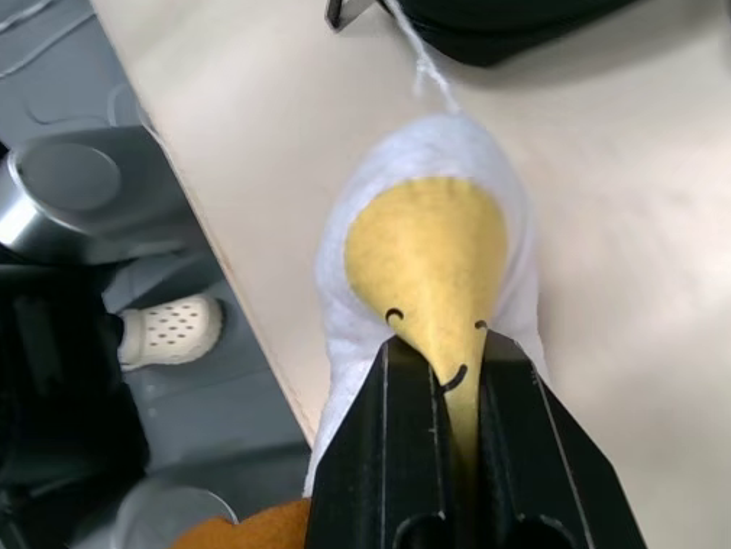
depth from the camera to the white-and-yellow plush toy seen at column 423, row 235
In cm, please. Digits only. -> 8.3
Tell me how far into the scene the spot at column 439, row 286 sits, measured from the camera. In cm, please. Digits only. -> 7.8
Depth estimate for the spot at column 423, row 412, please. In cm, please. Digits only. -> 6.6
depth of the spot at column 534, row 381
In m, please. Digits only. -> 0.070
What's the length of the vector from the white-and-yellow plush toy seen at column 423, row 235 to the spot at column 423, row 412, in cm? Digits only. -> 2.7
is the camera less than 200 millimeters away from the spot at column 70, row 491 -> no
